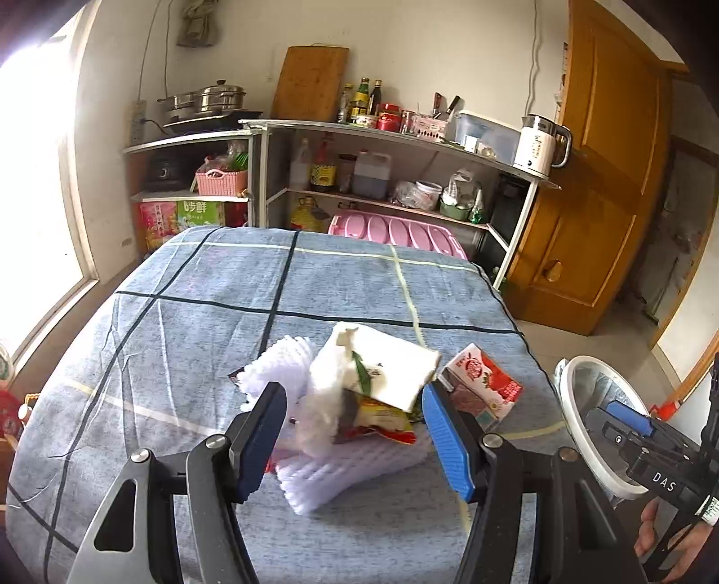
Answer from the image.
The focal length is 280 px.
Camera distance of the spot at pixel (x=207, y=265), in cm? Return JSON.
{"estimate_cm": 37.2}
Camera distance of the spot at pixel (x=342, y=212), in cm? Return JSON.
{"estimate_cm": 119.5}
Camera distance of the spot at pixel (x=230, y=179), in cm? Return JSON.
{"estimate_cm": 87.5}
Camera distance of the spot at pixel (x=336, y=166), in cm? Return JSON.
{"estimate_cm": 114.7}
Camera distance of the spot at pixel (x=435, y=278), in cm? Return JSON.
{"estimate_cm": 42.6}
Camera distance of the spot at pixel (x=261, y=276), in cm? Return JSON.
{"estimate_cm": 36.4}
